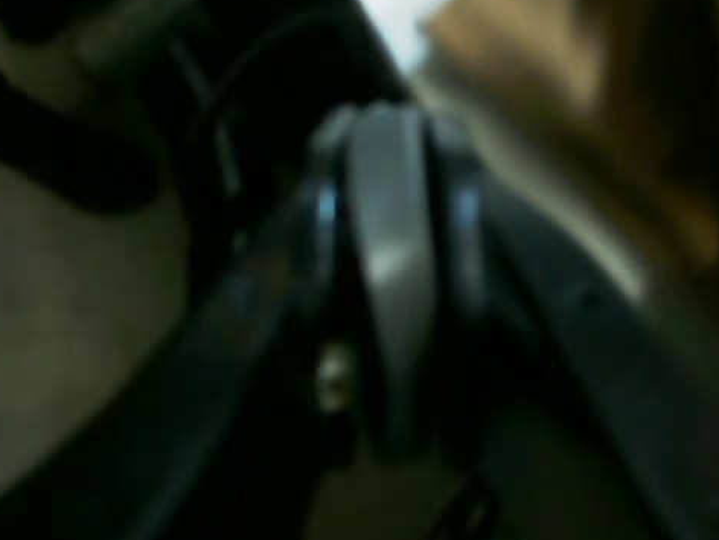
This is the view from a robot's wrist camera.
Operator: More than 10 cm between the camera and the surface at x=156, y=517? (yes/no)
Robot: No.
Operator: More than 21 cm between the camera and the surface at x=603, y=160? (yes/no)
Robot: No.
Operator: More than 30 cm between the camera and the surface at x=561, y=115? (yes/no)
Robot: No.
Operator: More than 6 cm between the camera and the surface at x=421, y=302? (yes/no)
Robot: Yes.
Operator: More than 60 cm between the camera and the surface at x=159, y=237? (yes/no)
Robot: Yes.
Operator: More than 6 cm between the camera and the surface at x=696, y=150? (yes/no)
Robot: Yes.
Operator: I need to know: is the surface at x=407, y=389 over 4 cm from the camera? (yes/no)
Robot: Yes.
